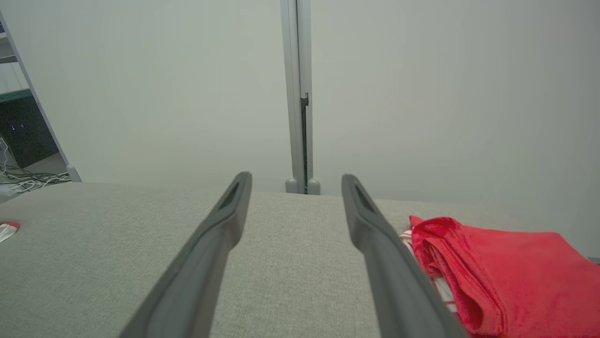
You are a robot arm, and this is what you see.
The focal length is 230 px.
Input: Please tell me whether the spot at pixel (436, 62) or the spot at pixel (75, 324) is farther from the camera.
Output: The spot at pixel (436, 62)
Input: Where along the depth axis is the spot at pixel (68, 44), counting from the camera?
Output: ~685 mm
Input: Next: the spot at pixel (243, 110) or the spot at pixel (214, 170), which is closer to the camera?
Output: The spot at pixel (243, 110)
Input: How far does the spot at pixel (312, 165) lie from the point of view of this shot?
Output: ~692 mm
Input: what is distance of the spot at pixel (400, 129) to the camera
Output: ~588 mm
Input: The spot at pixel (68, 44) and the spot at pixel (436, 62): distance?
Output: ~1072 mm
